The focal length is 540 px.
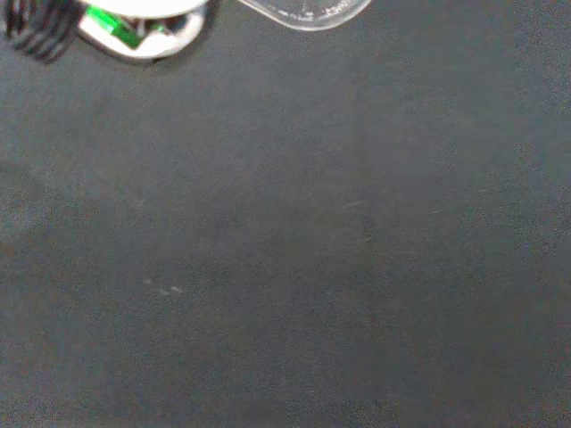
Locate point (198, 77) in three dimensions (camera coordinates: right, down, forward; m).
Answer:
(-0.052, -0.081, 0.319)

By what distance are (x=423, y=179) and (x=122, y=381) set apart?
18.9 cm

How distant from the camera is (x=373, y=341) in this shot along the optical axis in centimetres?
27.3

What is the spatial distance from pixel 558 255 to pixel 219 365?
0.624 feet

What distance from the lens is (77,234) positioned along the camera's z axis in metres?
0.28

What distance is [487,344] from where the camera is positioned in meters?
0.28

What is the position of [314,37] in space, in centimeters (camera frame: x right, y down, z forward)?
(1.6, -11.0, 33.7)

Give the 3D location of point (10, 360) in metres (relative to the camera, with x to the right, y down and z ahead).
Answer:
(-0.129, 0.068, 0.255)

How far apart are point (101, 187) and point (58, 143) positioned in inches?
1.41

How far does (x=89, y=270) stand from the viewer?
0.27 m

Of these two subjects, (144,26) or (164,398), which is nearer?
(164,398)

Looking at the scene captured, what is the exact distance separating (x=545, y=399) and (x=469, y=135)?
148 millimetres

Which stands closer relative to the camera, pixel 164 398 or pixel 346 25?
pixel 164 398

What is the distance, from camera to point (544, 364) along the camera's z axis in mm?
277

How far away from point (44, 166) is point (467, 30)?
10.45 inches

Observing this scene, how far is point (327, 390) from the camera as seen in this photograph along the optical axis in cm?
26.3

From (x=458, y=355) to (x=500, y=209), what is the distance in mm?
87

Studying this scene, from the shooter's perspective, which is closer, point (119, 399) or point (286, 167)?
point (119, 399)

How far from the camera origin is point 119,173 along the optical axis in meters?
0.29

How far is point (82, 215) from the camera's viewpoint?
28.3cm

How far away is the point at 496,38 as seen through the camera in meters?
0.35
